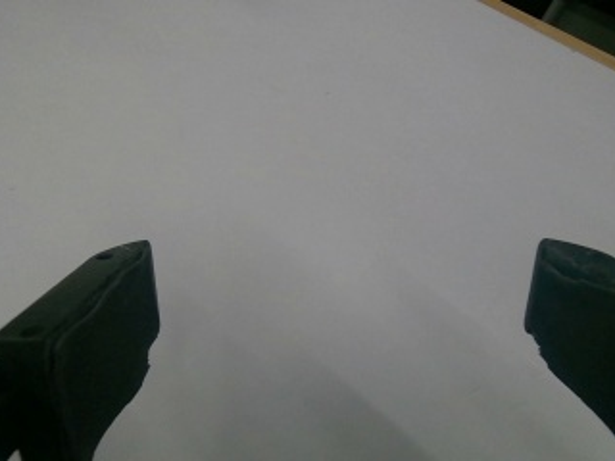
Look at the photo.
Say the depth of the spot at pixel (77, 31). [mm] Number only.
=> 209
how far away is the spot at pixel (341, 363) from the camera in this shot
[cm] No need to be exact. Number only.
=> 13
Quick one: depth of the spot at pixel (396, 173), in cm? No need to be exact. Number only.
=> 19
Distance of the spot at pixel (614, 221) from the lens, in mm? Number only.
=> 204
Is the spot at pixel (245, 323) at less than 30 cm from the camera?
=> yep
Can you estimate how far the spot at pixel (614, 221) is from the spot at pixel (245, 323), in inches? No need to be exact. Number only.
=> 7
